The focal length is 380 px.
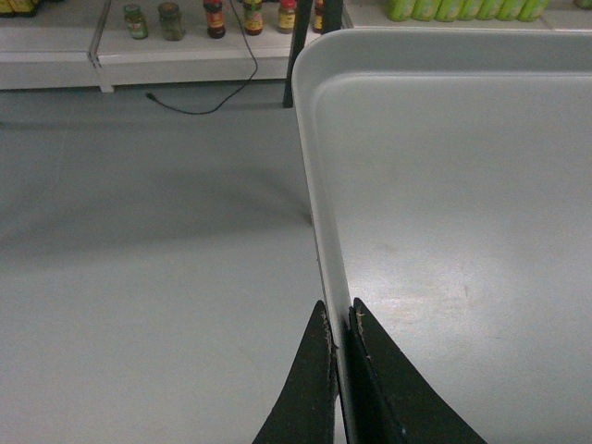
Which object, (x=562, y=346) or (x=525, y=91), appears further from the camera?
(x=525, y=91)

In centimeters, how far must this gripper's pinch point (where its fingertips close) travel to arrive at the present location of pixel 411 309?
2.3

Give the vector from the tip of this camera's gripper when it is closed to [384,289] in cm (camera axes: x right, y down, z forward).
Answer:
(1.5, -0.5, 0.8)

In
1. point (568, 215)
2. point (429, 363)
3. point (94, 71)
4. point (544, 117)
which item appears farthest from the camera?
point (94, 71)

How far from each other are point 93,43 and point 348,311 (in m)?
1.572

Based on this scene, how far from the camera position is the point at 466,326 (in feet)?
0.341

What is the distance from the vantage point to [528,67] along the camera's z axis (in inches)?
6.63

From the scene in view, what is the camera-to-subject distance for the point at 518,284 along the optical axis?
112mm

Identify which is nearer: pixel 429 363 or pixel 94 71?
pixel 429 363

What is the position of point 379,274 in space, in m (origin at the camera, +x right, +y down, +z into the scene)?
(0.023, 0.013, 0.111)

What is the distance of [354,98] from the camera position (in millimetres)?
150

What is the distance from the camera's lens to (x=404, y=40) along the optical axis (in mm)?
147

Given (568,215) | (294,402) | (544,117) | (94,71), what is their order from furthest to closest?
(94,71) → (544,117) → (568,215) → (294,402)

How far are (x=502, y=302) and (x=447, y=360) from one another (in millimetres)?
26

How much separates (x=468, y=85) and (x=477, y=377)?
124mm

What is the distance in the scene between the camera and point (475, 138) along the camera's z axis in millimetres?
147

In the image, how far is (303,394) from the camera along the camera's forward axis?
0.067 m

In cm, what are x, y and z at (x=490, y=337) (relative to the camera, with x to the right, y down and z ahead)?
(5.2, 3.0, 10.3)

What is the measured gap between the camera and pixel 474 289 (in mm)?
110

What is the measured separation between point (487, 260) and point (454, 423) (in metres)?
0.068

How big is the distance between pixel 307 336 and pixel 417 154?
0.089m

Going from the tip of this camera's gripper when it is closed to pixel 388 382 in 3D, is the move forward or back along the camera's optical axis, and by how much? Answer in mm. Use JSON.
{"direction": "back", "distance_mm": 31}

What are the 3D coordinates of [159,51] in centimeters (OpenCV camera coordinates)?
(-50.2, -62.7, 130.2)

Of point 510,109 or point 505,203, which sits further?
point 510,109

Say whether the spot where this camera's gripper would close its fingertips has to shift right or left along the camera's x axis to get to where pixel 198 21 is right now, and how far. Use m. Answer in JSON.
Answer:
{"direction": "left", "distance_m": 0.406}

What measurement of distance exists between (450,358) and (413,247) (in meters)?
0.034

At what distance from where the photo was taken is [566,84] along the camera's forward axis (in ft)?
0.555
